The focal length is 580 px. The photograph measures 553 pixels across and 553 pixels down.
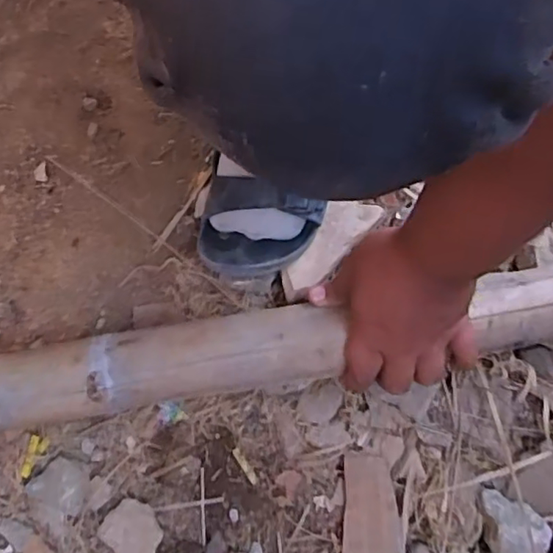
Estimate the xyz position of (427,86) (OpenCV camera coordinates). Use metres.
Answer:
(0.044, -0.057, 0.170)

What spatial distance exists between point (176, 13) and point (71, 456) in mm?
488

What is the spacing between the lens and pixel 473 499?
57.9 centimetres

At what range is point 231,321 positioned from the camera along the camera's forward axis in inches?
19.51

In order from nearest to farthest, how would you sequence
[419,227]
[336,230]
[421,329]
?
[419,227], [421,329], [336,230]

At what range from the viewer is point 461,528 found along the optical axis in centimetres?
57.8

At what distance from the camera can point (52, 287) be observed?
0.58 meters

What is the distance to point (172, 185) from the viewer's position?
592mm

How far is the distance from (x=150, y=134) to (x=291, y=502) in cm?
38.5

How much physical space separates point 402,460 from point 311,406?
3.63 inches

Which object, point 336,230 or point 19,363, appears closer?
point 19,363

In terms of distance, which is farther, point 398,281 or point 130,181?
point 130,181

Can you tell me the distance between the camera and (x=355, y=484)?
0.59 m

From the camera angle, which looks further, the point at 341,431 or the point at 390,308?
the point at 341,431

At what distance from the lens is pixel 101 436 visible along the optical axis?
57.1 cm

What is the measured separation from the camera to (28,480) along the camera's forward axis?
0.55 m

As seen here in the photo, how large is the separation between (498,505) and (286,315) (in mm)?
242

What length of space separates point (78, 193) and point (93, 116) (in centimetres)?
8.5

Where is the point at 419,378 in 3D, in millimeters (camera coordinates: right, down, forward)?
(108, 73, 497)

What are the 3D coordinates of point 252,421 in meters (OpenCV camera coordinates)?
(-0.027, 0.129, 0.582)

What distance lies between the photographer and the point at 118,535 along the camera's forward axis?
55.0cm

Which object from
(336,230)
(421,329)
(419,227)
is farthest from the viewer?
(336,230)

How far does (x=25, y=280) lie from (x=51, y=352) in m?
0.12
